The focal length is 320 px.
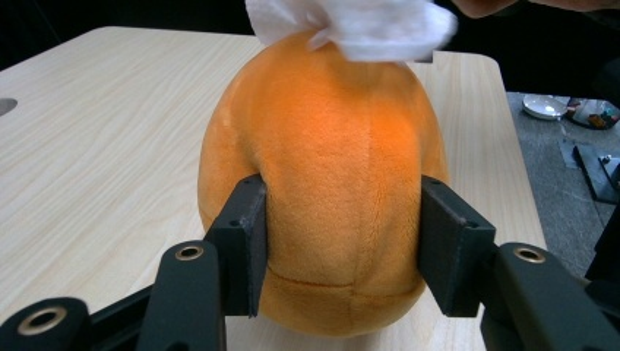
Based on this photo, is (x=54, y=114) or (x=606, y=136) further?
(x=606, y=136)

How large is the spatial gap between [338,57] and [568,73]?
146.0 cm

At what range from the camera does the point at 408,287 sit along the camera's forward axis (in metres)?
0.091

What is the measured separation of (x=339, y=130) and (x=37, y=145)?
325mm

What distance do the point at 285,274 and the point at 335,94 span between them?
0.171ft

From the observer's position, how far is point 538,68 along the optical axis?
115.4 centimetres

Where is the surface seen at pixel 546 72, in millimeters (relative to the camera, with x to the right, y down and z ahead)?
(875, -383, 1165)

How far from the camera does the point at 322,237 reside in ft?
0.273

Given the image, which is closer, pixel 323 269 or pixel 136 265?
pixel 323 269

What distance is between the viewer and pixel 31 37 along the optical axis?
1.257 m

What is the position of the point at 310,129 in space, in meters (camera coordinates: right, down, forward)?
(0.000, -0.013, 0.086)

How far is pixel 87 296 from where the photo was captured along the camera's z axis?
0.179 metres

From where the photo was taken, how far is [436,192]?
8.8 centimetres

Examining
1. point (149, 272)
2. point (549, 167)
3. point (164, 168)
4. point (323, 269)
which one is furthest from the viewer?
point (549, 167)

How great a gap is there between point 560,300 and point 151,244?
0.209 metres

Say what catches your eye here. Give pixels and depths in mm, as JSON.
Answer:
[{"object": "orange plush toy", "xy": [337, 168], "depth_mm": 84}]

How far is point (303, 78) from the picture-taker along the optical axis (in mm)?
92

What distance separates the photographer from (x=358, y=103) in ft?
0.293
